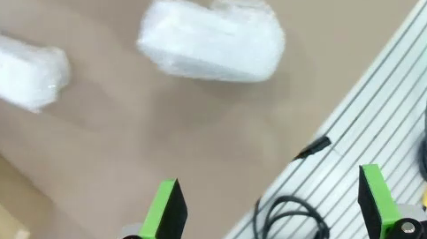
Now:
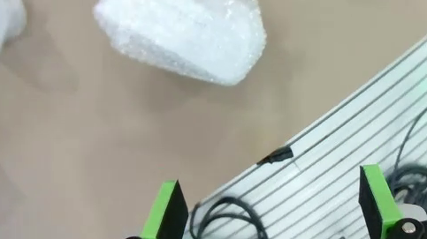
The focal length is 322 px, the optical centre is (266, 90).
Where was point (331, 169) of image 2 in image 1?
[368, 148]
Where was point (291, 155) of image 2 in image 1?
[329, 143]
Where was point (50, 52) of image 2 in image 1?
[99, 95]
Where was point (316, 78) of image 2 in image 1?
[333, 61]
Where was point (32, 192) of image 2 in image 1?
[103, 229]
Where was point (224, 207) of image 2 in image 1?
[282, 207]
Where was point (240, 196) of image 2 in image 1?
[293, 192]
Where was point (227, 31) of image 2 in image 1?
[253, 34]
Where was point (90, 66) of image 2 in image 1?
[138, 98]
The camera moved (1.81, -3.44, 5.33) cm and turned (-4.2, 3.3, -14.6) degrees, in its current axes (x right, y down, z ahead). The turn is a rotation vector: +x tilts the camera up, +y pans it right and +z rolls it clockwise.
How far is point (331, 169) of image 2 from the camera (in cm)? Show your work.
In image 1: (368, 148)
Lens distortion: too large to triangulate
Depth by eye ≈ 57.3 cm
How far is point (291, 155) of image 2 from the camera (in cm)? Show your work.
In image 1: (329, 143)
Lens distortion: small
With the camera's turn undone = (329, 143) rotated by (4.2, -3.3, 14.6) degrees = (297, 130)
Shift in y = 130 - 155 = -25 px
Pixels from centre = 130 - 90 = 40 px
Depth = (focal length * move down - pixels from centre * move ahead) / shift = (322 * (-3.44) - 40 * 5.33) / (-25) = (-1107.68 - 213.2) / (-25) = -1320.88 / (-25) = 52.8 cm
